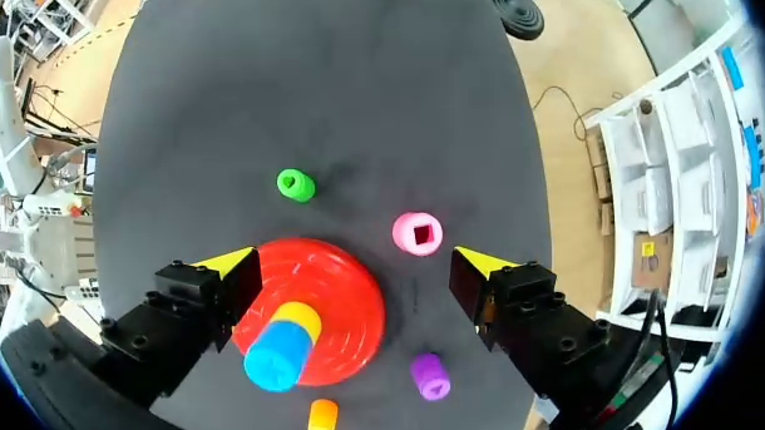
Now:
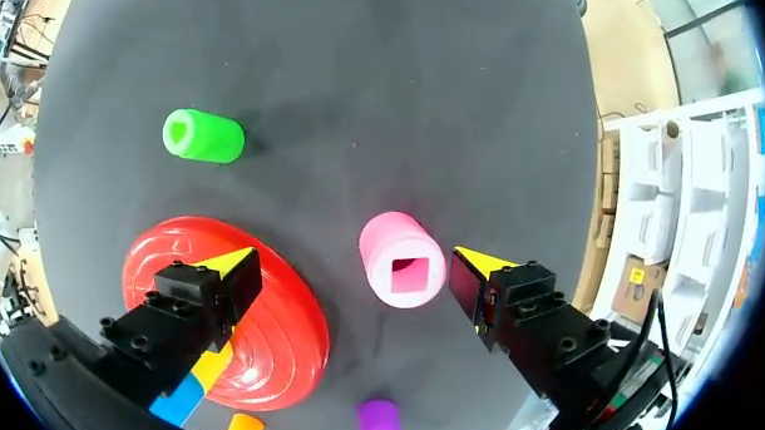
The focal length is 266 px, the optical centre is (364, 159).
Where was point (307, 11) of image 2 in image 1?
[338, 103]
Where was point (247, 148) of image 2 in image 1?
[317, 191]
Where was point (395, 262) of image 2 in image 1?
[417, 231]
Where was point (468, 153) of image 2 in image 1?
[447, 173]
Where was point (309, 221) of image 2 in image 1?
[362, 228]
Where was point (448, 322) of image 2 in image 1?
hidden
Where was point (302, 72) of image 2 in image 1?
[344, 142]
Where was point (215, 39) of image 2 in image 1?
[278, 125]
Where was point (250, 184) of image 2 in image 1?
[322, 213]
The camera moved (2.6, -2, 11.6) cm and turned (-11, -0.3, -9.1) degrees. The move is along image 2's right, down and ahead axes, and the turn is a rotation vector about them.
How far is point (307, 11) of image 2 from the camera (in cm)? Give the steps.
In image 1: (338, 103)
Lens distortion: too large to triangulate
Estimated depth ≈ 15.9 cm
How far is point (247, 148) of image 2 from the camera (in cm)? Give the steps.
In image 1: (317, 191)
Lens distortion: too large to triangulate
Estimated depth ≈ 15.5 cm
